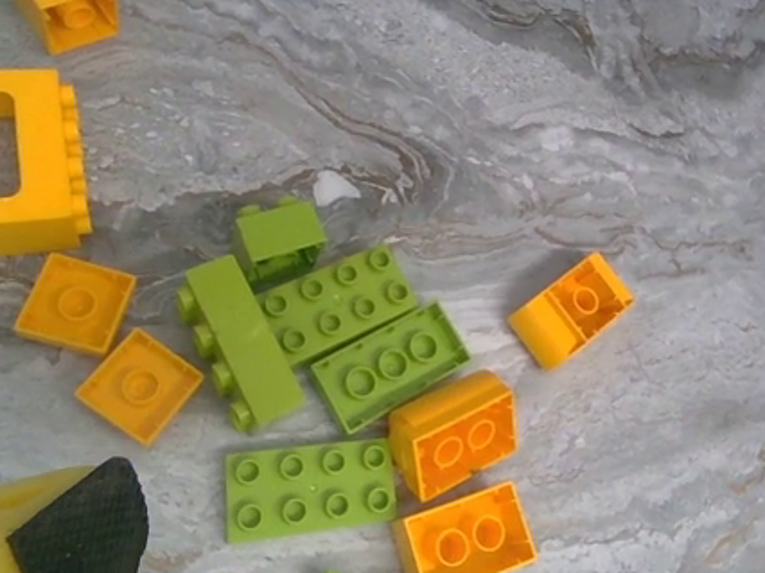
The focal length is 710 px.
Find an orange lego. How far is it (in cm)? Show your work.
Pixel: (562, 320)
Opposite edges: (551, 284), (593, 338)
Span in the image = sqrt((593 - 551)^2 + (338 - 284)^2) = 68 px
Physical span ≈ 3.2 cm
Depth = focal length * physical span / span in the image = 710 * 3.2 / 68 = 33.4 cm
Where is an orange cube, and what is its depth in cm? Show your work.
Pixel: (451, 433)
Opposite edges: (397, 462), (515, 403)
Span in the image = sqrt((515 - 397)^2 + (462 - 403)^2) = 132 px
Physical span ≈ 5.2 cm
Depth = focal length * physical span / span in the image = 710 * 5.2 / 132 = 28.0 cm
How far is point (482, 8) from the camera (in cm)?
41.5
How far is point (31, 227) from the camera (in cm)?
25.2
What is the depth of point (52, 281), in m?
0.261
